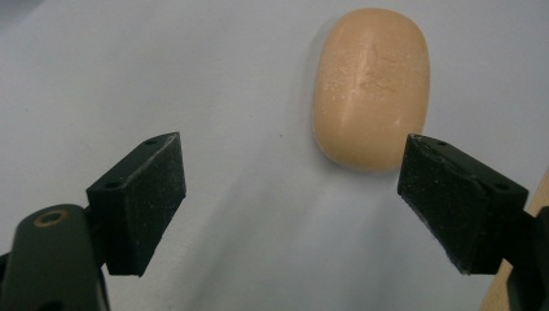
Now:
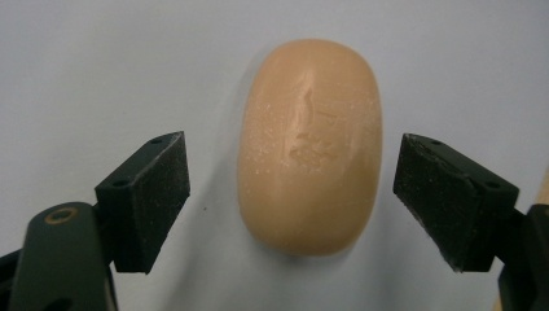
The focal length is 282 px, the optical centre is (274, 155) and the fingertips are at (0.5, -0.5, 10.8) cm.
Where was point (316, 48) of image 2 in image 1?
[380, 13]
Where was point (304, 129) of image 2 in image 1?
[371, 68]
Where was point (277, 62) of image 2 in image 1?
[349, 22]
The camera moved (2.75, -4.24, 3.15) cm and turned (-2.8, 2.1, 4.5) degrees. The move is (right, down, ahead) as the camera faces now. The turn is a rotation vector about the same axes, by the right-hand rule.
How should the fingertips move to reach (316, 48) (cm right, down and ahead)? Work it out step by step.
Same point in image 1: (380, 13)
Lens distortion: small
Corrected for the turn = (380, 13) rotated by (2.8, -2.1, -4.5) degrees = (359, -10)
Parallax in y = -10 − 48 = -58 px
Pixels from centre = -10 − 155 = -165 px
Depth = (focal length × move down − pixels from centre × move ahead) ÷ parallax = (282 × (-4.24) − (-165) × 3.15) ÷ (-58) = (-1195.68 − (-519.75)) ÷ (-58) = -675.93 ÷ (-58) = 11.7 cm
Right of the camera = (x − centre x) × depth ÷ focal length = (316 − 274) × 11.7 ÷ 282 = 1.7 cm
Down from the camera = (y − centre y) × depth ÷ focal length = (48 − 155) × 11.7 ÷ 282 = -4.4 cm
Offset = (right, down, depth) − fingertips = (1.7, -4.4, 11.7) − (0.5, -0.5, 10.8) = (1.2, -3.9, 0.9) cm
Between the fingers? no
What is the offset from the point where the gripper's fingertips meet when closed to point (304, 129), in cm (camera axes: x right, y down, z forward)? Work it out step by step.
Same point in image 1: (371, 68)
Lens distortion: small
Corrected for the turn = (371, 68) rotated by (2.8, -2.1, -4.5) degrees = (353, 47)
Parallax in y = 47 − 129 = -82 px
Pixels from centre = 47 − 155 = -108 px
Depth = (focal length × move down − pixels from centre × move ahead) ÷ parallax = (282 × (-4.24) − (-108) × 3.15) ÷ (-82) = (-1195.68 − (-340.2)) ÷ (-82) = -855.48 ÷ (-82) = 10.4 cm
Right of the camera = (x − centre x) × depth ÷ focal length = (304 − 274) × 10.4 ÷ 282 = 1.1 cm
Down from the camera = (y − centre y) × depth ÷ focal length = (129 − 155) × 10.4 ÷ 282 = -1.0 cm
Offset = (right, down, depth) − fingertips = (1.1, -1.0, 10.4) − (0.5, -0.5, 10.8) = (0.6, -0.5, -0.4) cm
Between the fingers? yes
